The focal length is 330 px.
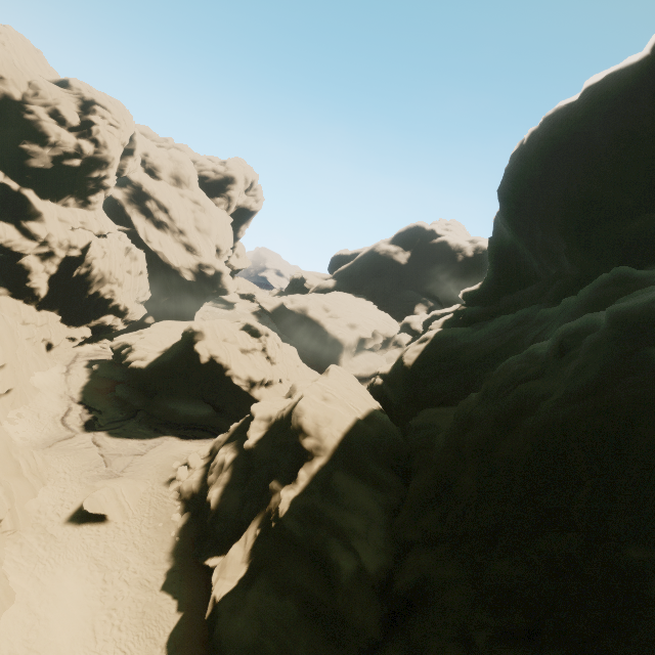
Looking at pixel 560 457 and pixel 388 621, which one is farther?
pixel 388 621

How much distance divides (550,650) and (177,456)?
29.5 m

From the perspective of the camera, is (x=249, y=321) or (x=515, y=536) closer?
(x=515, y=536)

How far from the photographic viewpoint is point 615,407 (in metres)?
9.77

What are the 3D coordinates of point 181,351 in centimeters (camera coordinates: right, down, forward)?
(-1745, 288, 3919)

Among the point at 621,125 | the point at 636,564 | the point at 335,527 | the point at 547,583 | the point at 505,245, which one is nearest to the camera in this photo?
the point at 636,564

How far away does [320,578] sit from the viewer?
17.3 metres

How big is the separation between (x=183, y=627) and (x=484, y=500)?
17617 millimetres

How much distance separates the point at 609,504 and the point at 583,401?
3.08 metres

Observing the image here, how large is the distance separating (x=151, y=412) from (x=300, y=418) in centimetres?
2203

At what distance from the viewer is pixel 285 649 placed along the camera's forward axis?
15359mm

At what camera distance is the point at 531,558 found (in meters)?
12.1

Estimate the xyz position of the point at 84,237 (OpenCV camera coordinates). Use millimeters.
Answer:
(-35671, -13142, 48062)

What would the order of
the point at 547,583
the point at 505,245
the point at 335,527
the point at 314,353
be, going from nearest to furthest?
1. the point at 547,583
2. the point at 335,527
3. the point at 505,245
4. the point at 314,353

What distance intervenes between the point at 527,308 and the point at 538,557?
24.6 m

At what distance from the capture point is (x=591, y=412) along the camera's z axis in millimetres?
10156

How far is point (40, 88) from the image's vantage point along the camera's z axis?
153 ft

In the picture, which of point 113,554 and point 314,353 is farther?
point 314,353

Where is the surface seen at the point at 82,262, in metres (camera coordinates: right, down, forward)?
(-35.39, -9.38, 47.28)

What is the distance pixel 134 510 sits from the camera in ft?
81.9

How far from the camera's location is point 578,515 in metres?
10.6

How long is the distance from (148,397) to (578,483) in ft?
136

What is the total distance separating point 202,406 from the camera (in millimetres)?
38906
